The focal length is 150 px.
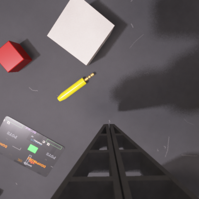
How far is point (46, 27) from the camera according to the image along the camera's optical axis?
0.175 metres

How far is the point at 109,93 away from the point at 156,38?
0.084 metres

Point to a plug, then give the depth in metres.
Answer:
(74,88), 0.181 metres

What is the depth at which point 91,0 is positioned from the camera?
0.171m

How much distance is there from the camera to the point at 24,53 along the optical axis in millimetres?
173

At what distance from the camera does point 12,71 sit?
0.547ft

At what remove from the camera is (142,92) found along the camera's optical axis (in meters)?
0.194

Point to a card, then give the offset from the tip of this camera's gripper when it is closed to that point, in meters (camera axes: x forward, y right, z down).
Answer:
(26, 147), offset (0.047, -0.107, 0.034)

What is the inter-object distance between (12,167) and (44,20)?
0.196 m

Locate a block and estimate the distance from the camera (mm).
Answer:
[12, 56], 158 mm

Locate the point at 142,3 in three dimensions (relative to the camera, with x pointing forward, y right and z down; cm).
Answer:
(17.3, 4.8, -10.8)

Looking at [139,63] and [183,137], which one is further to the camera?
[183,137]

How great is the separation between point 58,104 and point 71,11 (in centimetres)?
10.6

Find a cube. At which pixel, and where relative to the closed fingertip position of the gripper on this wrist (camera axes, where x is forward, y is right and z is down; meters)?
(81, 30), offset (-0.020, -0.026, -0.090)

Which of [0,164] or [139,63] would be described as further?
[0,164]

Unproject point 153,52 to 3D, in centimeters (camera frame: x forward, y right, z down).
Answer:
(18.4, 6.5, -5.6)

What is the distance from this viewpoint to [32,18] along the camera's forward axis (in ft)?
0.565

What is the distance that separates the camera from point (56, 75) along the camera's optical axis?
0.611 ft

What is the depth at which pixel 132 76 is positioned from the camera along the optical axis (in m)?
0.189

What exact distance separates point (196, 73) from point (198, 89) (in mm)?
19
